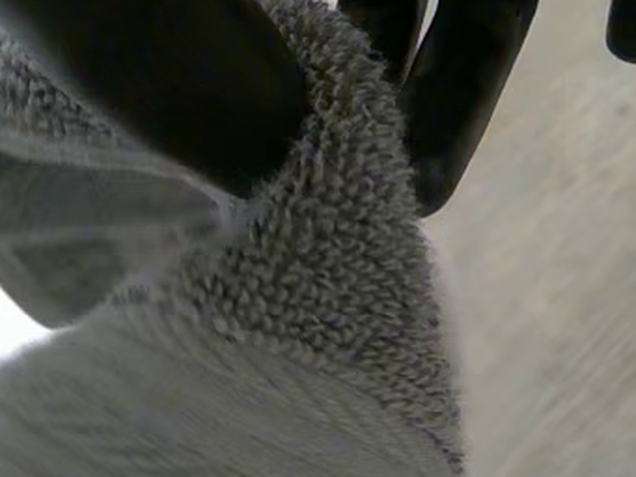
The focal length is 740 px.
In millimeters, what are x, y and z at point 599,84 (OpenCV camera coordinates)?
(273, -150, 693)

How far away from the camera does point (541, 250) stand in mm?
678

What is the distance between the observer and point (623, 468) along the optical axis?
1.847 feet

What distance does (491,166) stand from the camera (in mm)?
747

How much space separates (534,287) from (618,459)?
174mm

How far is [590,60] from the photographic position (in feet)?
2.324

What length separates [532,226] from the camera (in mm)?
693

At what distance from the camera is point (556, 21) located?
752 millimetres

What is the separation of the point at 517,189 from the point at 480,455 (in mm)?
262

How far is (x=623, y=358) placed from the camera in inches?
23.32

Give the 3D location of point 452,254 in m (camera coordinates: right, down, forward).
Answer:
(0.138, 0.016, 0.745)

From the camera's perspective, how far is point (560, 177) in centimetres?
68.9

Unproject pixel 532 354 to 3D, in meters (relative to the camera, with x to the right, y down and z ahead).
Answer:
(0.195, 0.106, 0.649)

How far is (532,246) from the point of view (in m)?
0.685
